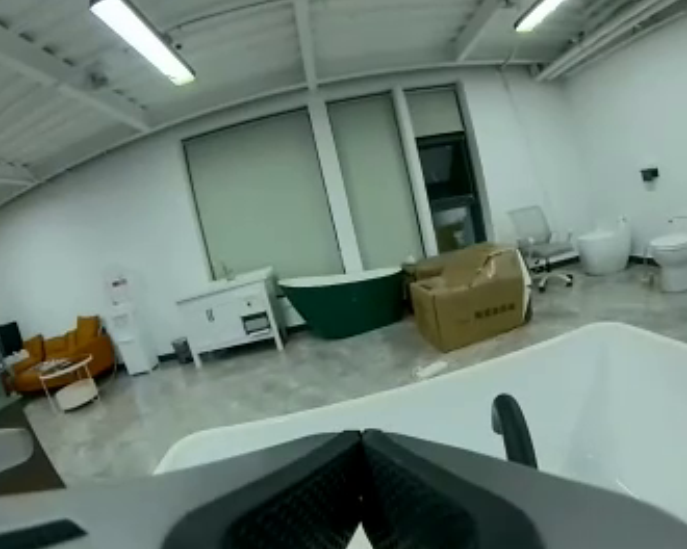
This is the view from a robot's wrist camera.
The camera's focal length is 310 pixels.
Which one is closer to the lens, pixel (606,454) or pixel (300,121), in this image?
pixel (606,454)
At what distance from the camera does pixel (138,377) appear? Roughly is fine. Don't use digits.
ten feet
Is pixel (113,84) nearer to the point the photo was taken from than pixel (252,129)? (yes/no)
yes
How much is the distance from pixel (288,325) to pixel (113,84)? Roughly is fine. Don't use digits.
ten feet
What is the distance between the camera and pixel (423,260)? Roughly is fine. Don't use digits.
ten feet
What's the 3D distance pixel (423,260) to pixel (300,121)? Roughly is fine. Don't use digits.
seven feet
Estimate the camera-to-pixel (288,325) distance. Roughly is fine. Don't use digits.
twelve feet
